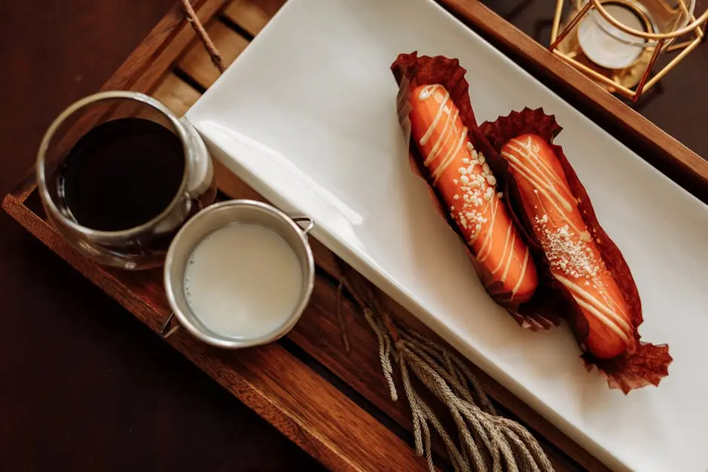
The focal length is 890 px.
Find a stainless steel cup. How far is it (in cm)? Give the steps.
Location: (220, 221)
Endpoints: (170, 306), (306, 217)
Size in the image = sqrt((306 - 170)^2 + (306 - 217)^2) = 163 px
Real size: about 7.5 cm
Distance = focal length * real size / size in the image = 890 * 7.5 / 163 = 41.0 cm
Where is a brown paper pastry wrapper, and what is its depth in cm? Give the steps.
Location: (636, 354)
Endpoints: (510, 115), (643, 386)
Size in the image = sqrt((643 - 510)^2 + (386 - 115)^2) = 302 px
Real size: about 14.9 cm
Distance = focal length * real size / size in the image = 890 * 14.9 / 302 = 43.9 cm
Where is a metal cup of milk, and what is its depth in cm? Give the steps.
Location: (239, 274)
Endpoints: (178, 319), (312, 221)
Size in the image = sqrt((312 - 178)^2 + (319 - 221)^2) = 166 px
Real size: about 7.9 cm
Distance = focal length * real size / size in the image = 890 * 7.9 / 166 = 42.4 cm
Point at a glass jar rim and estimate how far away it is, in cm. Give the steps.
Location: (80, 107)
Endpoints: (51, 215), (169, 108)
Size in the image = sqrt((169 - 51)^2 + (215 - 108)^2) = 159 px
Real size: about 6.8 cm
Distance = focal length * real size / size in the image = 890 * 6.8 / 159 = 38.1 cm
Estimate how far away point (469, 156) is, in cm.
43.6
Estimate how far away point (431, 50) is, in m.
0.465
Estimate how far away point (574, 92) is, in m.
0.452
